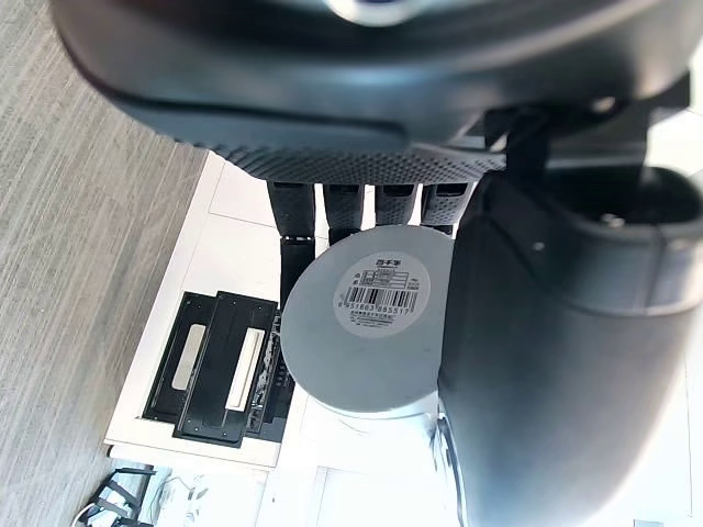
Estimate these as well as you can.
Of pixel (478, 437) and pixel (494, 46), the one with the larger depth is pixel (478, 437).
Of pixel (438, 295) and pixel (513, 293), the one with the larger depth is pixel (438, 295).
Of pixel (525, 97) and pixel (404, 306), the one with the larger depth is pixel (404, 306).
